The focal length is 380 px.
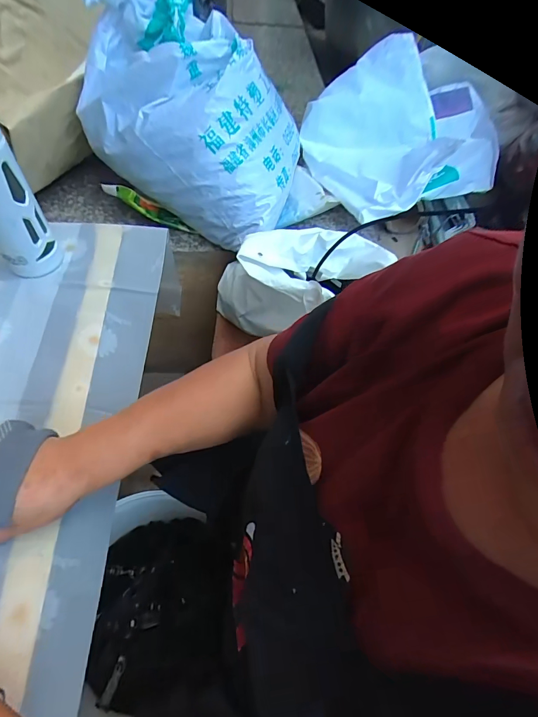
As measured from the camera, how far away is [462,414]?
8.09 inches

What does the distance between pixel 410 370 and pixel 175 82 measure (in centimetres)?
62.5

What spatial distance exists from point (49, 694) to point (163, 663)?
0.28 metres

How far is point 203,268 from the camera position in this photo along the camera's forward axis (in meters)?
0.76

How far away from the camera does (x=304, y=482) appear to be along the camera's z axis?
26.9 centimetres

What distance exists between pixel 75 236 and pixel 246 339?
30.9cm

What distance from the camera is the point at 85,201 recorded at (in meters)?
0.79

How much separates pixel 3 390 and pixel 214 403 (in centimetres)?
25.8

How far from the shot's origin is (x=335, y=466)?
25.3 centimetres

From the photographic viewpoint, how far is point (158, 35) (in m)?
0.62

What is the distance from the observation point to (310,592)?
230 millimetres

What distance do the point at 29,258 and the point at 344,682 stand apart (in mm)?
564

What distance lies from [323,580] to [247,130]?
0.65 meters

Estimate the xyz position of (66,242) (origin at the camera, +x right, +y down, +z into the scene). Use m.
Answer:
(-0.297, -0.169, 0.563)

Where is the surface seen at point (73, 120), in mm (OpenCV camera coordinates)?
(-350, -427, 687)

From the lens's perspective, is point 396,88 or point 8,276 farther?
point 396,88

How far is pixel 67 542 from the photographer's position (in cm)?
36.8

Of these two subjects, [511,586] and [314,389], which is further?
[314,389]

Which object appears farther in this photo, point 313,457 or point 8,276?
point 8,276

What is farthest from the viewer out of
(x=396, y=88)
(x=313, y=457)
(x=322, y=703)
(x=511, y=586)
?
(x=396, y=88)

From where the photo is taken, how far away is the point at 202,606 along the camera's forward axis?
0.56 m

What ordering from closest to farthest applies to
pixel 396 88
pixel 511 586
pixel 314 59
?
pixel 511 586 → pixel 396 88 → pixel 314 59

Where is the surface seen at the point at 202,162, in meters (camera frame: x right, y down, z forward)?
(-0.109, -0.318, 0.624)
